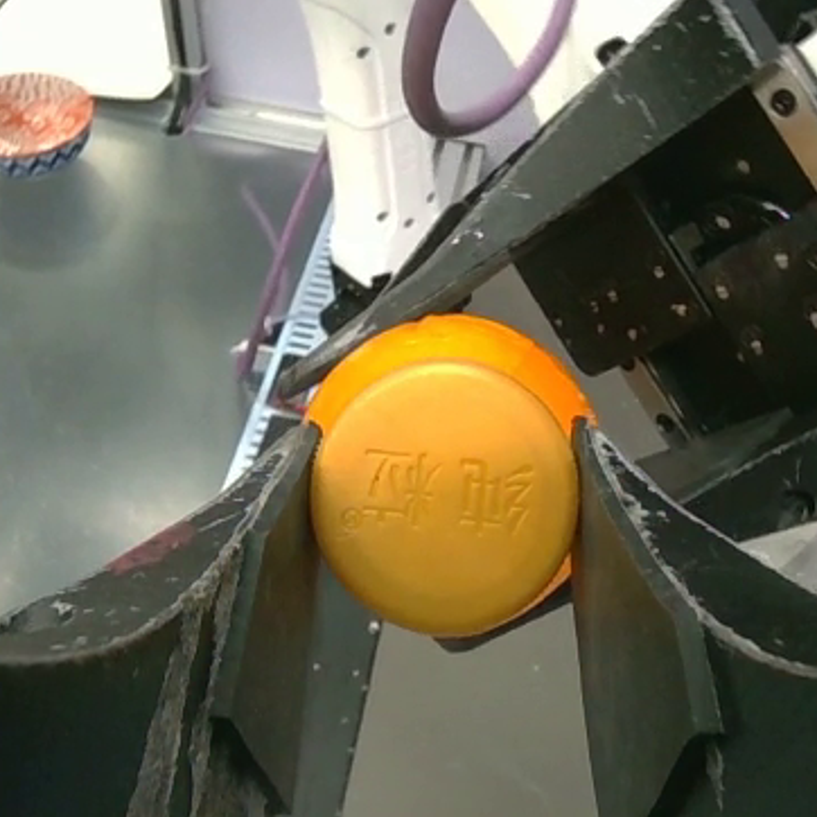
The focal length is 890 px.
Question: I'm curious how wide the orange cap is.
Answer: about 3.6 cm

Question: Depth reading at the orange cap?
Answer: about 12.1 cm

